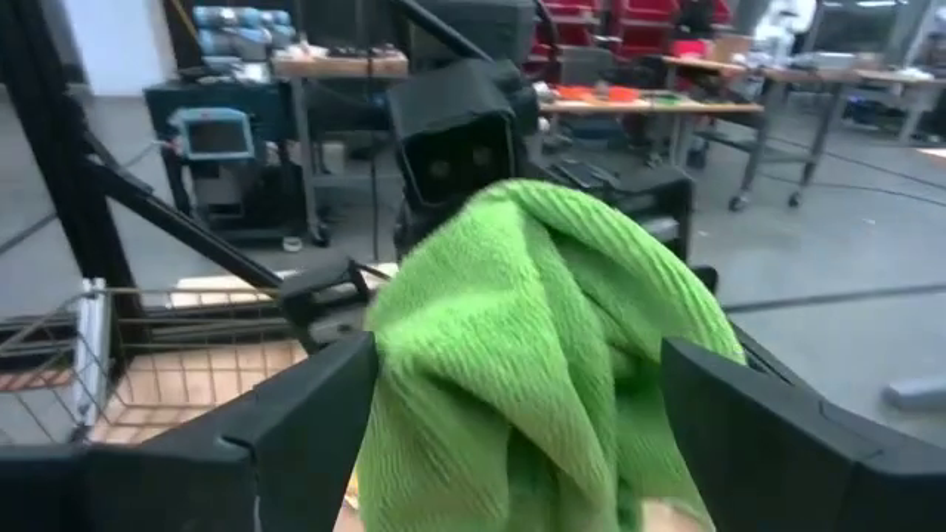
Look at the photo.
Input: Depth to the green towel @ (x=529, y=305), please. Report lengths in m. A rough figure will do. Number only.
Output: 0.10
